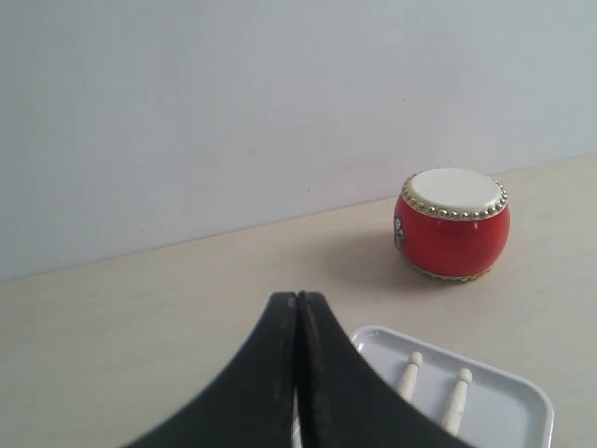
### How far back is the surface at (232, 187) relative to the surface at (539, 274), as seen by the camera? Use a full sentence.
Measured from the camera, the surface at (232, 187) sits behind the surface at (539, 274) by 9.4 cm.

### depth of the surface at (281, 433)
Use a full sentence.
The surface at (281, 433) is at a depth of 6.1 cm.

### Estimate the camera's range to the surface at (83, 115). Use a full sentence.
Relative to the camera, the surface at (83, 115) sits at a depth of 56.3 cm.

### What's the z-distance of the surface at (442, 26) from the camera? Use a full sentence.
The surface at (442, 26) sits 64.7 cm from the camera.

### Looking at this photo, what's the depth of the surface at (515, 286)? Use a full sentence.
Seen from the camera, the surface at (515, 286) lies at a depth of 56.5 cm.

### Determine the distance from the surface at (83, 115) to the surface at (539, 274). Use a full sentence.
The straight-line distance between the surface at (83, 115) and the surface at (539, 274) is 59.7 cm.

### What's the z-distance of the surface at (318, 217) from the camera? Use a full sentence.
The z-distance from the camera to the surface at (318, 217) is 73.2 cm.

